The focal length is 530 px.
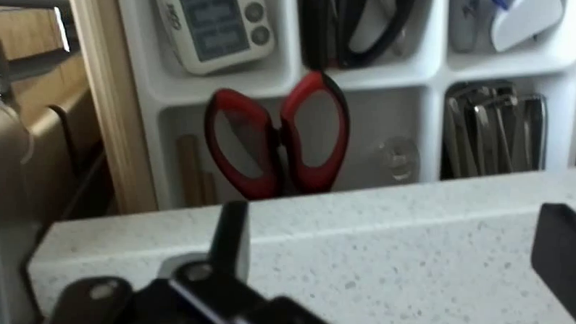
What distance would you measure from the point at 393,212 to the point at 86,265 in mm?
143

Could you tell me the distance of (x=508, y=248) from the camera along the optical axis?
0.255m

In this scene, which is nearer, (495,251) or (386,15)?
(495,251)

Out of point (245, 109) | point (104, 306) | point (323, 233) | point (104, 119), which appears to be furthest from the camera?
point (245, 109)

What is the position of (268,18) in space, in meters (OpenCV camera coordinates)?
(-0.012, -0.091, 0.337)

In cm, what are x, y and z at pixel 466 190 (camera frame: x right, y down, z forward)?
(8.9, 1.4, 26.6)

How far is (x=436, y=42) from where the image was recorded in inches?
12.91

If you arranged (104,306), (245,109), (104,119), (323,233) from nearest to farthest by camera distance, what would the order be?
1. (104,306)
2. (323,233)
3. (104,119)
4. (245,109)

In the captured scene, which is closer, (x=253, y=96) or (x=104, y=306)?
(x=104, y=306)

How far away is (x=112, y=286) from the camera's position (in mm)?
108

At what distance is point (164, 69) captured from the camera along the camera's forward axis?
33.5cm

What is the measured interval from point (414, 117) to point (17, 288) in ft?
0.862

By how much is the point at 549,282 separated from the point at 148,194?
9.09 inches

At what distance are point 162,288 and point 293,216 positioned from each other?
144mm

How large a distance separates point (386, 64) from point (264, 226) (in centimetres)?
15.1

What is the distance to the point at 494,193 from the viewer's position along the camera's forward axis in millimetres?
263

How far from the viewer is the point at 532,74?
349mm

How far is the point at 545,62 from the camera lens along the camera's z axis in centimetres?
34.7

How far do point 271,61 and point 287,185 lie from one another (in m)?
0.085

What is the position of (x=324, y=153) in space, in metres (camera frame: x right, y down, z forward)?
(0.025, -0.006, 0.356)

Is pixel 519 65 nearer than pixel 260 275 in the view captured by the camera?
No

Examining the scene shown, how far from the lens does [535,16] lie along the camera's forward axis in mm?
342

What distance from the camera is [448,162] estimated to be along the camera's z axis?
0.383 m
